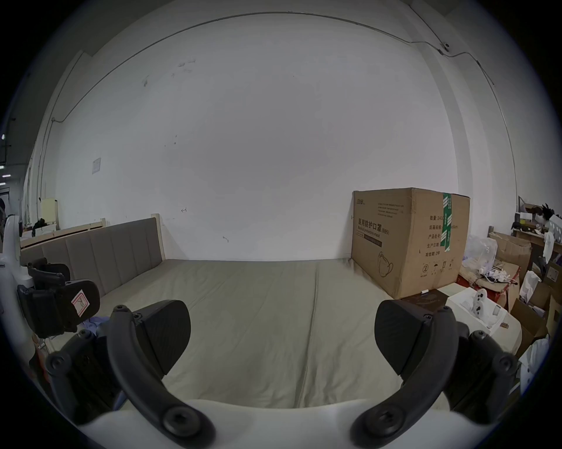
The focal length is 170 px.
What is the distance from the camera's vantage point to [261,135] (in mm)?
1042

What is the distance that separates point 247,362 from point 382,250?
77.2 cm

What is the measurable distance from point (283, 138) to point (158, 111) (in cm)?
117.7

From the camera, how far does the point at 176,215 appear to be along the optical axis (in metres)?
1.121

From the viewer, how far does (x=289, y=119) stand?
1021 millimetres

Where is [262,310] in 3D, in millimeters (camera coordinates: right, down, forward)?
(-73, 339, 598)

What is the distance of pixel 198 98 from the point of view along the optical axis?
972mm

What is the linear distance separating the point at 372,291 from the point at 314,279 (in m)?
0.315

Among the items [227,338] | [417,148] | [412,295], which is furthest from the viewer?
[417,148]

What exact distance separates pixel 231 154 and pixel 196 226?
57.9 cm

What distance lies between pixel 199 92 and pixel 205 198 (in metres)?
0.901

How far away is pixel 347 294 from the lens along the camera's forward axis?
0.686 meters

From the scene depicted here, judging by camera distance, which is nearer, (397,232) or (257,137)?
(397,232)

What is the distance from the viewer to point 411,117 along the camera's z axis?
977mm

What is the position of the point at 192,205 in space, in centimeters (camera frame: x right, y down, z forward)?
(-65.0, -14.4, 111.2)

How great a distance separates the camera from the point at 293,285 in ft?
2.654

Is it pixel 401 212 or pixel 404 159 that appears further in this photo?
pixel 404 159

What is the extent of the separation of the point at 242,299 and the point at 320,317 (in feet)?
1.122

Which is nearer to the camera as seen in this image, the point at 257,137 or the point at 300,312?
the point at 300,312

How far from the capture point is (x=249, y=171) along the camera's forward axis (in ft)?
3.551

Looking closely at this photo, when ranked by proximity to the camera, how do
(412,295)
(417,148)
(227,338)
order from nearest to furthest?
(227,338), (412,295), (417,148)

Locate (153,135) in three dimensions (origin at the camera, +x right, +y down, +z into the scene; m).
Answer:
(-1.092, -0.762, 1.010)

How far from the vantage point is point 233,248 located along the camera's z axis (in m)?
1.163
